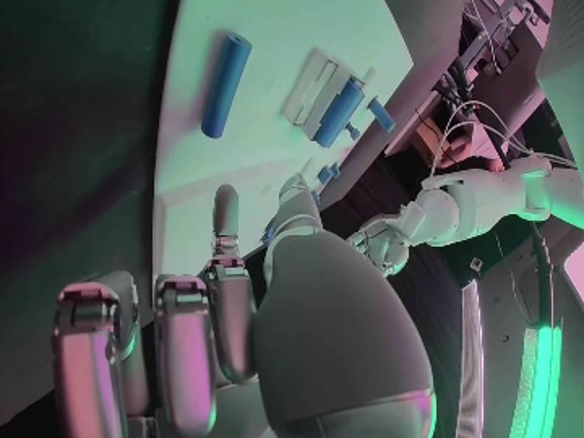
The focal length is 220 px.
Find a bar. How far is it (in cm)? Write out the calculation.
Location: (226, 83)
Endpoints: (207, 135), (240, 36)
Span in pixels = √((240 - 207)² + (135 - 36)²) = 104 px
Physical span ≈ 4.8 cm
Distance = focal length × physical span / span in pixels = 220 × 4.8 / 104 = 10.2 cm
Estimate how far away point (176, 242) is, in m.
0.214
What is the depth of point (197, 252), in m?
0.265
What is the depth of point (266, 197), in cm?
29.0
